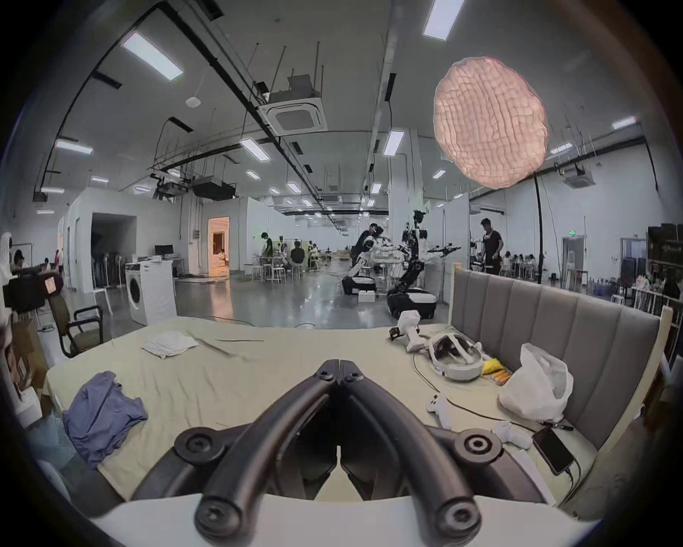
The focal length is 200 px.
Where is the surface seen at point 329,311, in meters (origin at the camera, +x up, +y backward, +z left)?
(-0.595, -3.149, 0.196)

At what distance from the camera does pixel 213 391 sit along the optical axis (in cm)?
51.1

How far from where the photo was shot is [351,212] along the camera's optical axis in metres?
7.414

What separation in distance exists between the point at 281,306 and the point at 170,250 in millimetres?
5892

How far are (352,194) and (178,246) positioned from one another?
7.282 meters

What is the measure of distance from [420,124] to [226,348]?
7436 mm

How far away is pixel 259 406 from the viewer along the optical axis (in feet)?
1.598

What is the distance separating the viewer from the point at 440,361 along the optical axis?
28.88 inches

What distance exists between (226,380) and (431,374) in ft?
2.504

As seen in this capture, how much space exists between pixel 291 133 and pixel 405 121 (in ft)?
13.551

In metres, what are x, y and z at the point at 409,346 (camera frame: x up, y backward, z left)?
(-0.333, -0.862, -0.312)

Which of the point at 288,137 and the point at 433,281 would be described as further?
the point at 288,137

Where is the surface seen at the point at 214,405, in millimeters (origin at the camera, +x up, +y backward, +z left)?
(-398, -449, 387)

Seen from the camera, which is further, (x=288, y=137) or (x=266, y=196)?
(x=266, y=196)

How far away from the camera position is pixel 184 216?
5.954 m

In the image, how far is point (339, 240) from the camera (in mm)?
7548

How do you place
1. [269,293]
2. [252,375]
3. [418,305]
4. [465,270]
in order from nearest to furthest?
[252,375] → [465,270] → [418,305] → [269,293]

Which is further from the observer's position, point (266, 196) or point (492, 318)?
point (266, 196)

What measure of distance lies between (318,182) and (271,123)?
5290mm

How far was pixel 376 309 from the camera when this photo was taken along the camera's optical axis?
321.3 centimetres

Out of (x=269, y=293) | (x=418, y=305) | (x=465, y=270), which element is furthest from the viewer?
(x=269, y=293)

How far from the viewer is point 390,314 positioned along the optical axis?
116.24 inches

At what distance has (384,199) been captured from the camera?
7.447m
